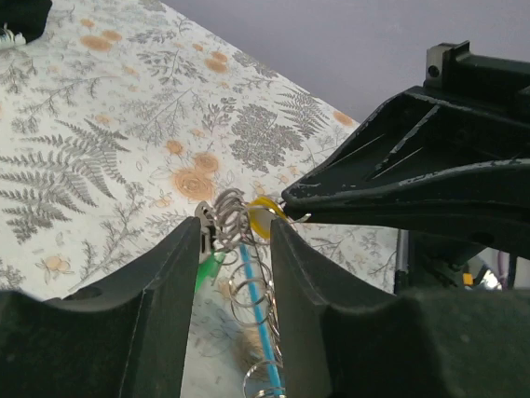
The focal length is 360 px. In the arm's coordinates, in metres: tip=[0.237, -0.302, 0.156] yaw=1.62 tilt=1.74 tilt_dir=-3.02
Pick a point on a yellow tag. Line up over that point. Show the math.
Yellow tag: at (264, 209)
Spot straight below the gripper: (147, 365)
Gap right in the image: about 0.016 m
Gap up in the image: about 0.018 m
Image right, in the arm's axes = (cos(yaw), sin(yaw)) = (cos(1.62), sin(1.62)) = (-0.049, 0.999)
Image up, in the arm's axes = (-sin(yaw), cos(yaw)) = (-0.999, -0.049)
Move = gap right * image right + gap up * image up = 0.016 * (-0.049, 0.999) + 0.018 * (-0.999, -0.049) = (-0.019, 0.015) m
New position = tip + move = (0.237, -0.302) + (-0.019, 0.015) = (0.218, -0.287) m
Length of the move = sqrt((-0.019)^2 + 0.015^2) = 0.024 m
Lined up to begin with (within 0.02 m)? 0.024 >= 0.02, so no
